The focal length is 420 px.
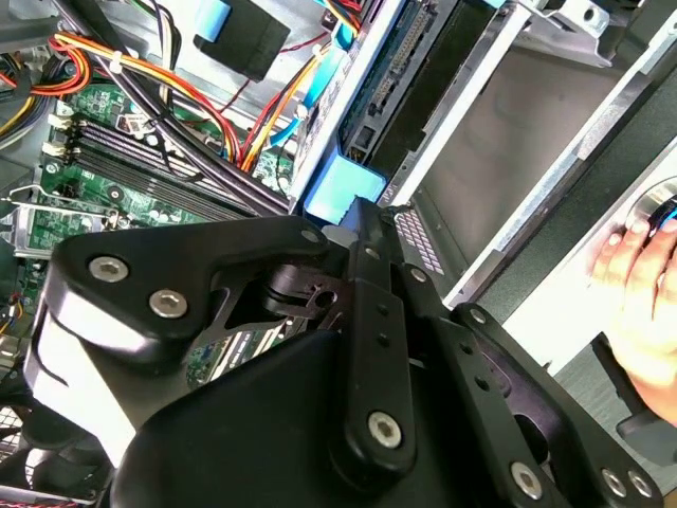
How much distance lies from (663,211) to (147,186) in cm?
40.0

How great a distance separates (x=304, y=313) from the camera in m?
0.116

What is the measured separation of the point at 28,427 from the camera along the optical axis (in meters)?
0.279

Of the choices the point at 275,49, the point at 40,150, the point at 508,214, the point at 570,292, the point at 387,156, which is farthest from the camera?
the point at 570,292

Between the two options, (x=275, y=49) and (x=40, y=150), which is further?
(x=40, y=150)

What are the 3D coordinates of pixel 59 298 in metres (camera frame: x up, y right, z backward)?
(-0.008, -0.044, -0.066)

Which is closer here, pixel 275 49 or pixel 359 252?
pixel 275 49

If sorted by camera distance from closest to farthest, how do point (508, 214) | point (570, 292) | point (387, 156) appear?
point (387, 156)
point (508, 214)
point (570, 292)

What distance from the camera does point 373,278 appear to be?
0.105 m

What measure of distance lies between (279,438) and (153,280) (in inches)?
1.36

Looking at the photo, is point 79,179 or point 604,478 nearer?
point 604,478

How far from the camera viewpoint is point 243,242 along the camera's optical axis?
9.6 centimetres

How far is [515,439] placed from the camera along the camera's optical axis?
72 millimetres

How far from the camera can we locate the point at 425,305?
112 millimetres

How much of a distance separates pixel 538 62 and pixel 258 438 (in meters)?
0.233

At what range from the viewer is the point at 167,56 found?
0.217 meters

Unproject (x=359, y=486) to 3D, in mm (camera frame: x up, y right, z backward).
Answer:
(-34, 3, -60)

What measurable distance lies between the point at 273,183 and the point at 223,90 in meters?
0.072

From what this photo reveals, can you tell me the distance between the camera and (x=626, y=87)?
0.139 meters

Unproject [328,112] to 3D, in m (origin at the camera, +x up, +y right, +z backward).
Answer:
(0.054, -0.003, -0.162)

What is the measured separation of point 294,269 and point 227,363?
0.714ft

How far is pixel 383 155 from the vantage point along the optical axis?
15.9cm

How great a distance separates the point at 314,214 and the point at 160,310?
0.105 metres
